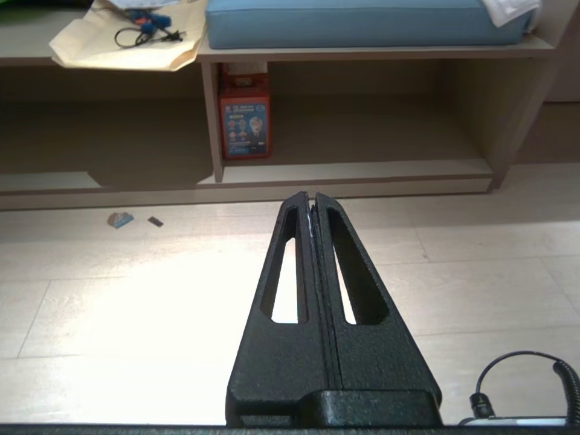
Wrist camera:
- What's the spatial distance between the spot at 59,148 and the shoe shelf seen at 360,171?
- 89.7 centimeters
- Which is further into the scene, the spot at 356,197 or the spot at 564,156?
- the spot at 564,156
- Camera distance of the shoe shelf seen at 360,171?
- 113.0 centimeters
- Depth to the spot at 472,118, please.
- 123.7 centimeters
